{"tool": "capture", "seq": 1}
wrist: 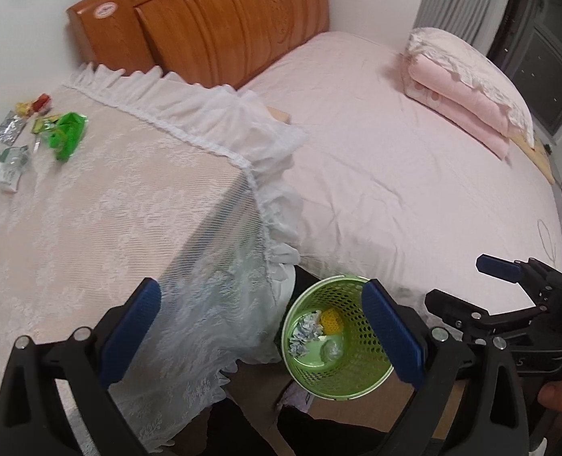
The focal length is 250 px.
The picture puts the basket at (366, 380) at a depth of 439 mm.
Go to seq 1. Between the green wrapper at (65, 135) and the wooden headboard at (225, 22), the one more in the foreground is the green wrapper.
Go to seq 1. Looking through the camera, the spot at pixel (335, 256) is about 578 mm away.
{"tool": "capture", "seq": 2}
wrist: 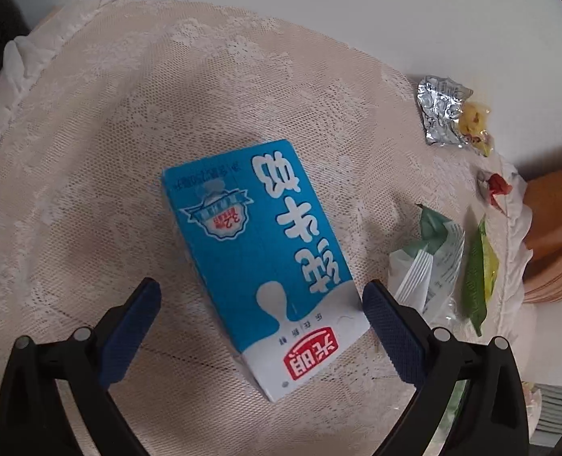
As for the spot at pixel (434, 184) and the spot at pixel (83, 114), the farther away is the spot at pixel (434, 184).
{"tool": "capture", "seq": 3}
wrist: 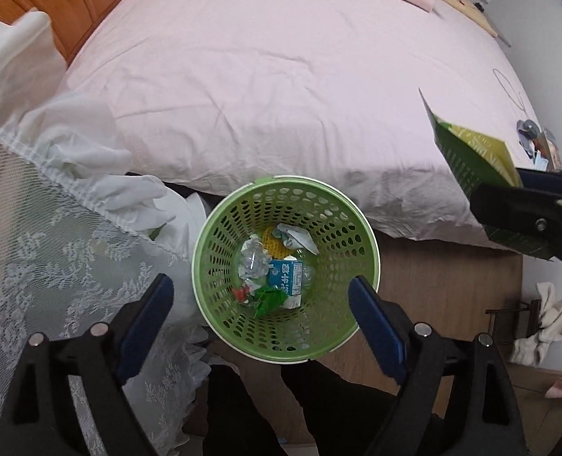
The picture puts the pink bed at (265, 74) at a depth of 412 mm.
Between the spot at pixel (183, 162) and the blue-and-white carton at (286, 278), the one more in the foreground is the spot at pixel (183, 162).
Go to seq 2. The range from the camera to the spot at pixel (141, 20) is 138 mm.
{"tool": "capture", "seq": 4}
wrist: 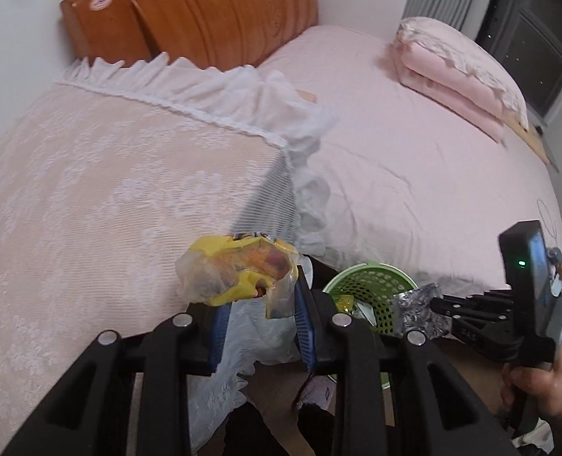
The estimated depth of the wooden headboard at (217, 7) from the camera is 488 mm.
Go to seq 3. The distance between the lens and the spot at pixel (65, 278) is 160 mm.
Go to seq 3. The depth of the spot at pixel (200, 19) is 432 mm.
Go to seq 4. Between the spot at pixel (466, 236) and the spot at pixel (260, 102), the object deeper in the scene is the spot at pixel (466, 236).
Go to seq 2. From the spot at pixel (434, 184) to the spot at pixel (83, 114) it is 290 mm.
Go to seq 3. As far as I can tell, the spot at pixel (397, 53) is 474 mm from the camera.
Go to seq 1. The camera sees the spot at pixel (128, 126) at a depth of 271 mm.
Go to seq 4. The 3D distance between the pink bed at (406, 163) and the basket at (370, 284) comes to 379 mm.
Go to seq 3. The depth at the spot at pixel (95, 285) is 202 mm.
